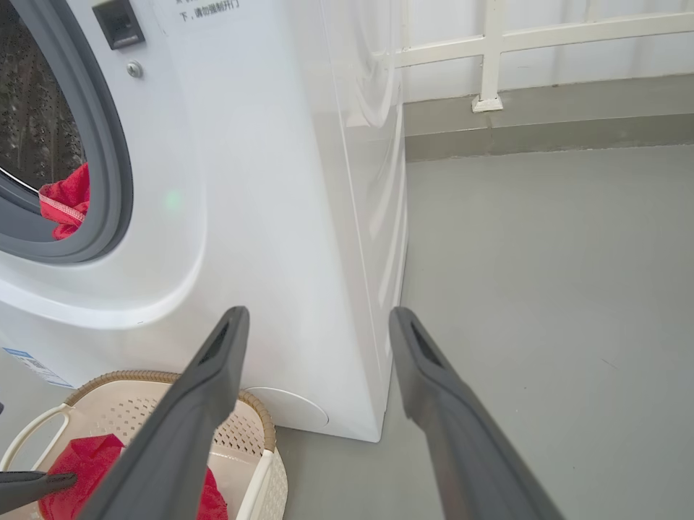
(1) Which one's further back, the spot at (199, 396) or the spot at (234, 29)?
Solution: spot at (234, 29)
